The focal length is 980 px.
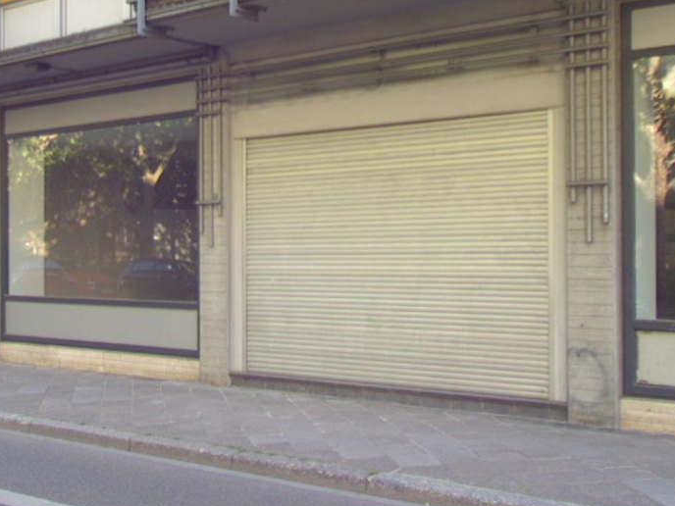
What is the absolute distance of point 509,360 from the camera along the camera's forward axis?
8835 mm

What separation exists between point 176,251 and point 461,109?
13.4 metres

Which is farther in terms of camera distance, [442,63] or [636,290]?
[442,63]

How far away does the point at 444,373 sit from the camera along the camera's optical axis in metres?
9.16

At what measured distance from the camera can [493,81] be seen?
8.91 meters

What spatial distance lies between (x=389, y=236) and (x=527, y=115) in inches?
65.3

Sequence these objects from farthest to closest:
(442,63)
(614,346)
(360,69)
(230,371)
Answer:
(230,371) → (360,69) → (442,63) → (614,346)

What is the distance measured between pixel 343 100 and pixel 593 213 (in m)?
2.66

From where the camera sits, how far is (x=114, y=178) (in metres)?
19.8

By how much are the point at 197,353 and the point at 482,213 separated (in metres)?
3.55

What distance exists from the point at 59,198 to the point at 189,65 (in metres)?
8.85

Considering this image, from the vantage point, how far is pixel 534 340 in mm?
8702

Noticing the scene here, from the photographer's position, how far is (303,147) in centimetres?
997

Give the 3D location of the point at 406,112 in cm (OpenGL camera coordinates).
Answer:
(62, 127, -930)

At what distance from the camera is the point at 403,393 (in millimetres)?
9287

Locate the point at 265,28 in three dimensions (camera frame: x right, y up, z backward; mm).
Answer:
(-727, 2159, -9662)

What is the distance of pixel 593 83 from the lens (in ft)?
27.2

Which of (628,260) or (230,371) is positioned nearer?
(628,260)

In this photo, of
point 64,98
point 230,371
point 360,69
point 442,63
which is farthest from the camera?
point 64,98

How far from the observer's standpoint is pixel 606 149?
825cm

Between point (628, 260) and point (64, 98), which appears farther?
point (64, 98)

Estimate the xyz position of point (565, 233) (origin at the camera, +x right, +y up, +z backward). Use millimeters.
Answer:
(1861, 159, -8559)

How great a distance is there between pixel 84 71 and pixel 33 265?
9.97 feet
